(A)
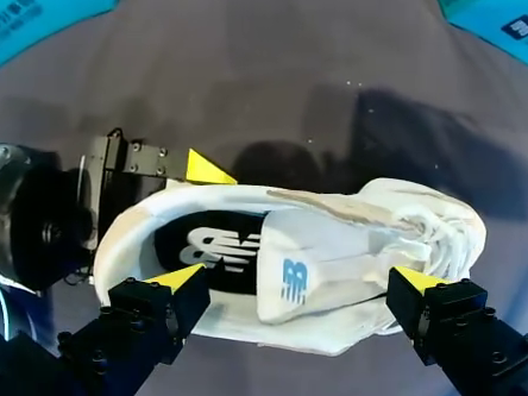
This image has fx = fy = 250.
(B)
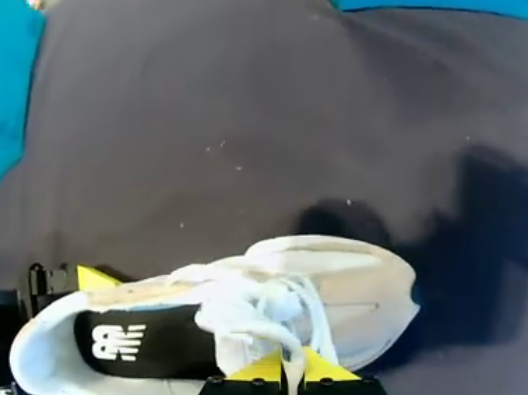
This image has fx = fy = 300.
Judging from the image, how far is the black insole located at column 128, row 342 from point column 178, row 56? approx 26.4cm
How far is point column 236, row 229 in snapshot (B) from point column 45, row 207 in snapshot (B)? Best guess: 22.8cm.
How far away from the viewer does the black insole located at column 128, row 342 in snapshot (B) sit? It's about 18.7cm away.
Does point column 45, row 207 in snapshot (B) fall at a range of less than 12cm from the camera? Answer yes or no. No
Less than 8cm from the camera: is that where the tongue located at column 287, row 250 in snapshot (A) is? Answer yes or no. No
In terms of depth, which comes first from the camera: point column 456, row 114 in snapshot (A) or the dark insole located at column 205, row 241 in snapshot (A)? The dark insole located at column 205, row 241 in snapshot (A).
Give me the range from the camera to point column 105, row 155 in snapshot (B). Looks like 26.0cm.
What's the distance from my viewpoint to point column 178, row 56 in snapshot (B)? Point column 178, row 56 in snapshot (B) sits about 26.8cm away.
